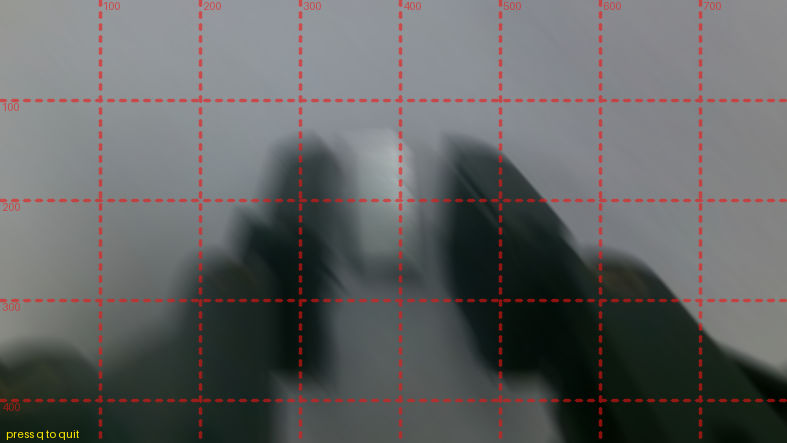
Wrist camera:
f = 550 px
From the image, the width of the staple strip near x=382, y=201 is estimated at 1.3 cm.
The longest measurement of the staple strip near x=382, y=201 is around 2.6 cm.
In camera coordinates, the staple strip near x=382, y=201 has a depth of 11.3 cm.
